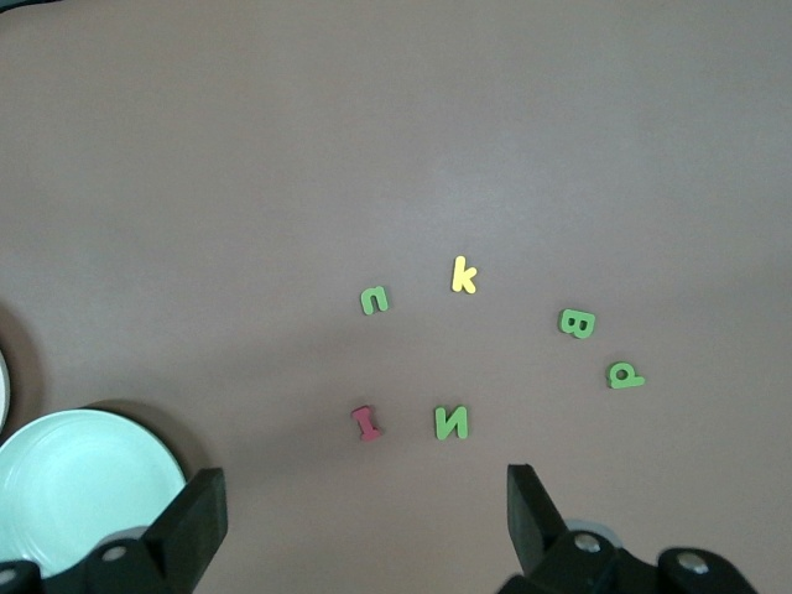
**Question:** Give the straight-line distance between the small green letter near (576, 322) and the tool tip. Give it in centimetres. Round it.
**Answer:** It measures 34 centimetres.

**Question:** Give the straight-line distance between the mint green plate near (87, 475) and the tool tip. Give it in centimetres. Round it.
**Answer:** It measures 44 centimetres.

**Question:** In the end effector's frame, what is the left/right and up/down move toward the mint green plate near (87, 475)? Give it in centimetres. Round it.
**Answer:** Move 29 centimetres left and 15 centimetres down.

